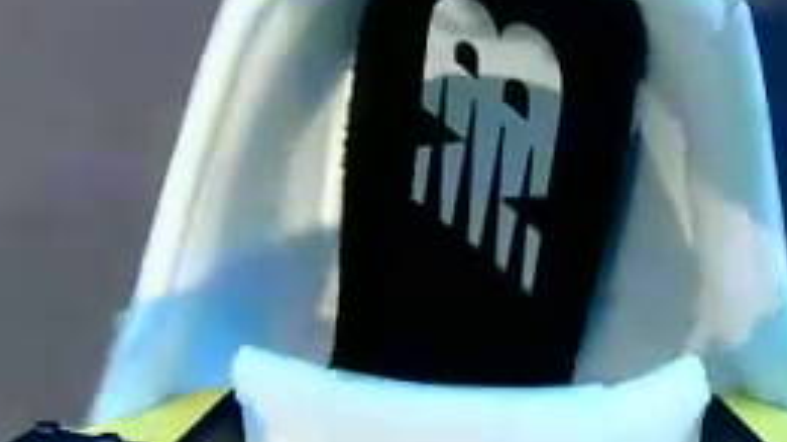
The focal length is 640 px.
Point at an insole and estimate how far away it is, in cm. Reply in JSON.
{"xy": [449, 180], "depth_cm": 12.8}
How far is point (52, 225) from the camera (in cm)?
17.4
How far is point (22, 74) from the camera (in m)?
0.17
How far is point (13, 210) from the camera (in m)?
0.17
